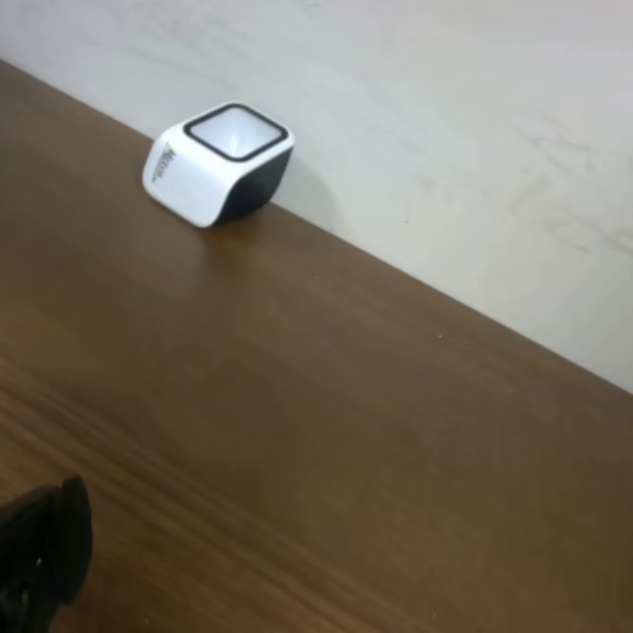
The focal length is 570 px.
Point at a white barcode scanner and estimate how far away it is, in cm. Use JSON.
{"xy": [215, 164], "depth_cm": 50.4}
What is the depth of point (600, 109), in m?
0.54
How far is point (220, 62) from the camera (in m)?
0.60
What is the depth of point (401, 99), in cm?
57.7
